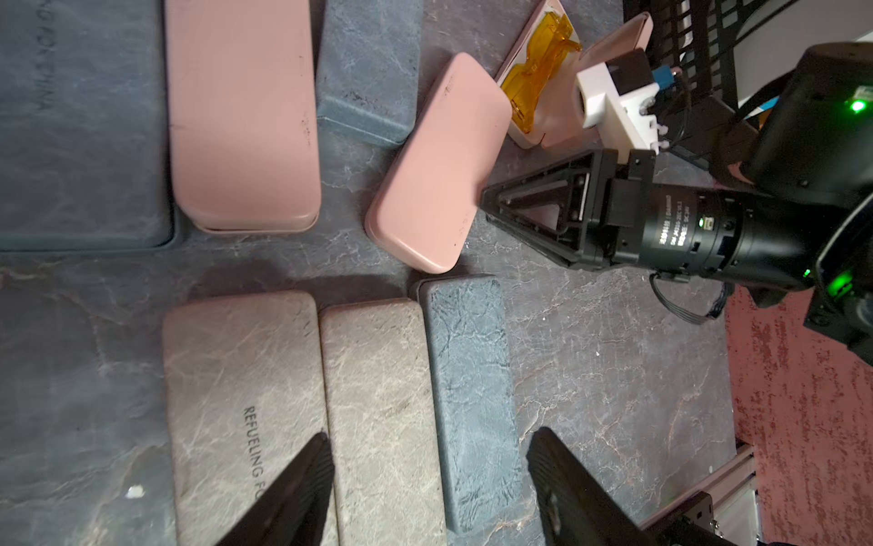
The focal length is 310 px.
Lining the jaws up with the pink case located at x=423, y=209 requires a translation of 0.007 meters left and 0.028 meters up.
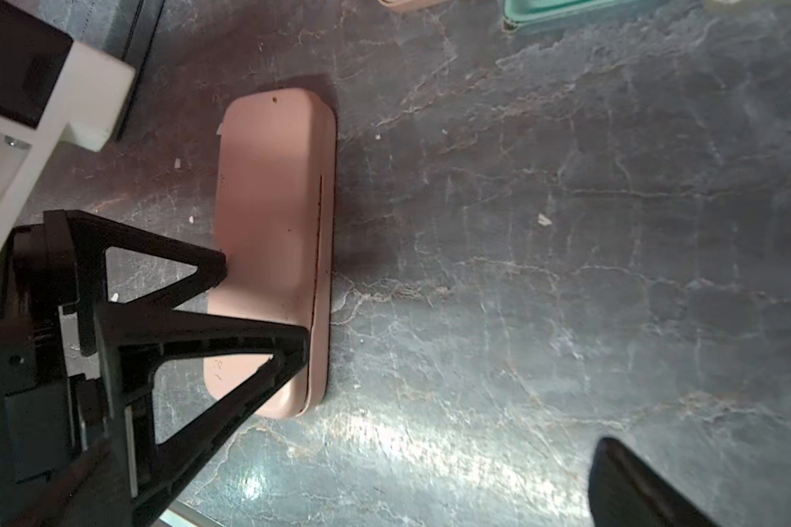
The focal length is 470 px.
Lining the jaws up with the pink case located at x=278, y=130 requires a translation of 0.042 meters left and 0.006 meters up.
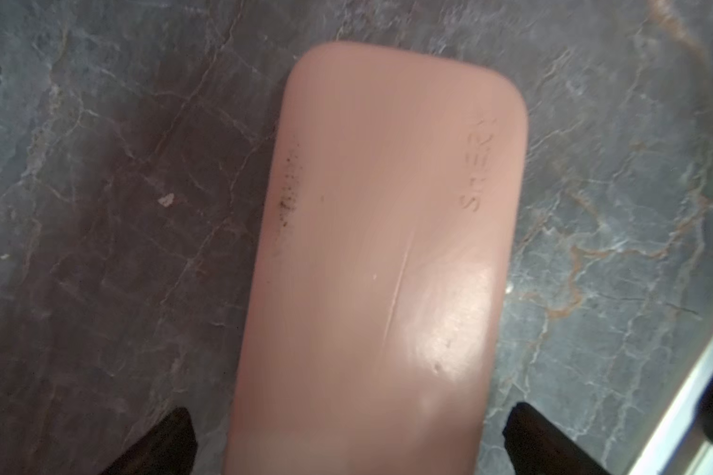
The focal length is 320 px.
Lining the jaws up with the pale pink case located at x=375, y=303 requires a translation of 0.007 meters right and 0.034 meters up.
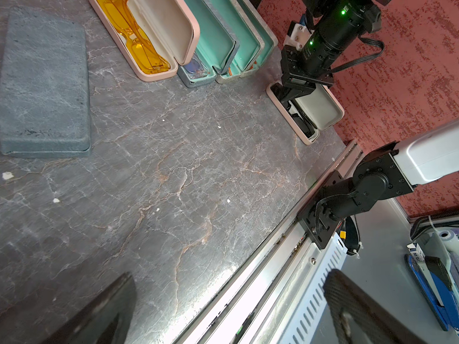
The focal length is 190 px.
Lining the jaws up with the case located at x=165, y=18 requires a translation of 0.105 meters left and 0.152 meters up.
